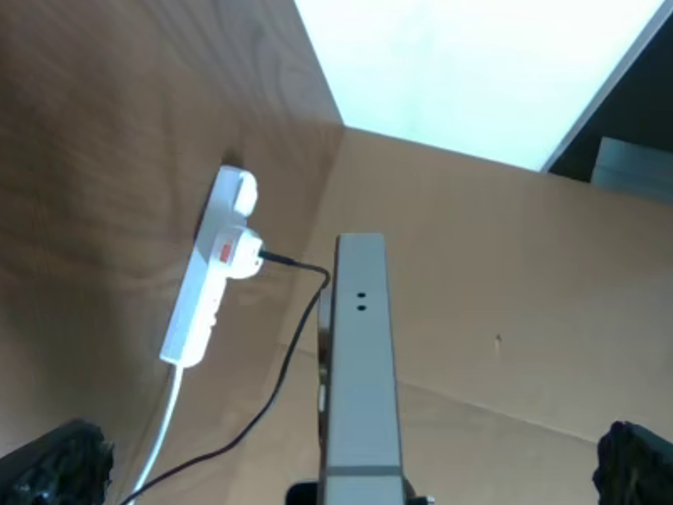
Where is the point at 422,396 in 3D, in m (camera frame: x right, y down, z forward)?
(0.140, 0.235, 0.881)

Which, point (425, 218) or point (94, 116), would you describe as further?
point (425, 218)

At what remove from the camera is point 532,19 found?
0.520 metres

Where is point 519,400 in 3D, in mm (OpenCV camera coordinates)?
(292, 236, 854)

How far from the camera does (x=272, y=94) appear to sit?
0.641 metres

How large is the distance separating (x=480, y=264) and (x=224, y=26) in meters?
0.579

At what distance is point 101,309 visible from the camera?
0.429 metres

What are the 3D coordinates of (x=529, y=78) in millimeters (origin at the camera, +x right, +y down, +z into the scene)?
(225, -203, 627)

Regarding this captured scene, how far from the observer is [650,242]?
854 millimetres

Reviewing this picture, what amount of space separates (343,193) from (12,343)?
680 mm

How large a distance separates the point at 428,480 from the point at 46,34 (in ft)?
2.607

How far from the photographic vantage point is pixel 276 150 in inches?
27.72

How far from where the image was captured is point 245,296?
0.738 m

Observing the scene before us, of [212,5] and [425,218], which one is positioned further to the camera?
[425,218]

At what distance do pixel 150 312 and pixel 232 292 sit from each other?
186 mm

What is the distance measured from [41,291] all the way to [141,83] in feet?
0.525

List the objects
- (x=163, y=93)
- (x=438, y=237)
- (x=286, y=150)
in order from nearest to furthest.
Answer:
(x=163, y=93) < (x=286, y=150) < (x=438, y=237)

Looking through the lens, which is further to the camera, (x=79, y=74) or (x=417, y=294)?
(x=417, y=294)

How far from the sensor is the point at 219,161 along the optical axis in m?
0.558

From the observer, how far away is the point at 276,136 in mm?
691

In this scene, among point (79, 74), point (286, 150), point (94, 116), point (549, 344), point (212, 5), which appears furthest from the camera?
point (549, 344)

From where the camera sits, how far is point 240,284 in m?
0.705

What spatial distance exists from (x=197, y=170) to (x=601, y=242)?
666mm
